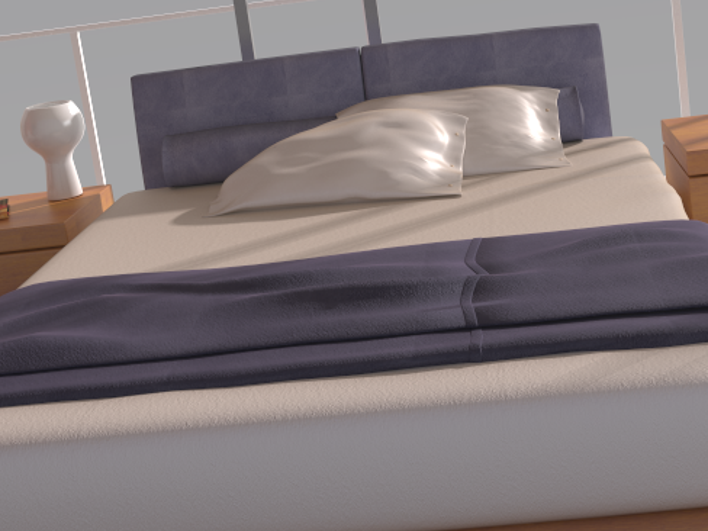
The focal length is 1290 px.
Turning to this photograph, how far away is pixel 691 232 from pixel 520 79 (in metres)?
1.53

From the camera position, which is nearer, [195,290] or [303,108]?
[195,290]

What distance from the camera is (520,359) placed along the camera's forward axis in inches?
97.9

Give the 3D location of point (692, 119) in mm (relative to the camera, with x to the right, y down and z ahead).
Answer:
(1178, -507, 4448)

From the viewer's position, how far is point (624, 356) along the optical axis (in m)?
2.43

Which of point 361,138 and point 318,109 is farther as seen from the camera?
point 318,109

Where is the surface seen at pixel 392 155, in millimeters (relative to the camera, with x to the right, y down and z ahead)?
(118, -337, 3937)

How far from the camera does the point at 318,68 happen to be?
451 cm

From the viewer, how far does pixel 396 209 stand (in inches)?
148

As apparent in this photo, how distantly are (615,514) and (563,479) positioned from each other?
13 centimetres

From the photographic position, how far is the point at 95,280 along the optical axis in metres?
3.35

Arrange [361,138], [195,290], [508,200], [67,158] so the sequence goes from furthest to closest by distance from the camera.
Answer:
[67,158]
[361,138]
[508,200]
[195,290]

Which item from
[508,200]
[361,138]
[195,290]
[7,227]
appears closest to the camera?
[195,290]

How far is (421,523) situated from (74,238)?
197cm

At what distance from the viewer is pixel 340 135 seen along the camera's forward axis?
13.2 feet

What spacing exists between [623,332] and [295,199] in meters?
1.64

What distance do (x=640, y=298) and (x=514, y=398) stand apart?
0.45m

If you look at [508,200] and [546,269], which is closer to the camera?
[546,269]

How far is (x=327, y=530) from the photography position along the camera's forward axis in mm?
2420

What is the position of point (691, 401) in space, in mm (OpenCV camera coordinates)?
(593, 237, 2292)

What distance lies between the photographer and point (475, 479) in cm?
235

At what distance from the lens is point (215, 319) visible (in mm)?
2879

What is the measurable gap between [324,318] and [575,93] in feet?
6.05
